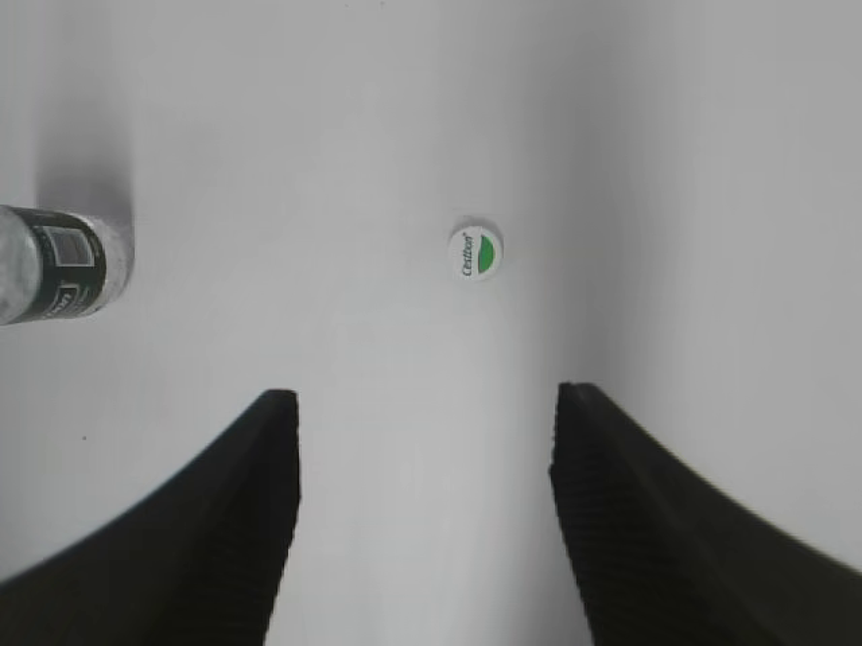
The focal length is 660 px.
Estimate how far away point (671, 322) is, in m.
0.363
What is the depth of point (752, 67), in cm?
35.2
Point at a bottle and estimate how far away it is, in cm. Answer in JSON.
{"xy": [61, 265], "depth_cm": 32.9}
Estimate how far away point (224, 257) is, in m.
0.384
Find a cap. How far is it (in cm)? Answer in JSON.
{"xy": [477, 249], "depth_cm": 36.5}
